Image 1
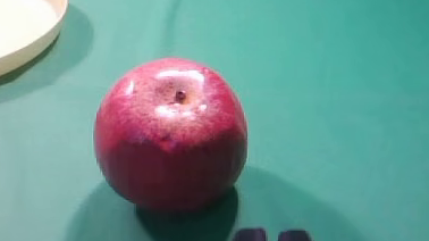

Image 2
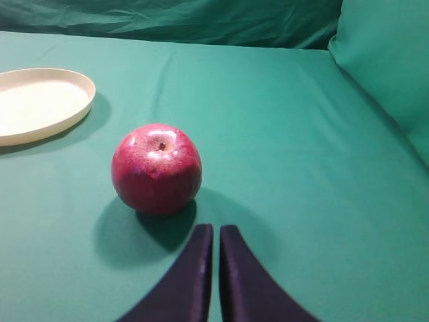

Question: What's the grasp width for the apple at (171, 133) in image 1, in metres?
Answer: 0.076

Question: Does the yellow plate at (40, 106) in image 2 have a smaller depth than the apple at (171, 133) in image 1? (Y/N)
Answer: N.

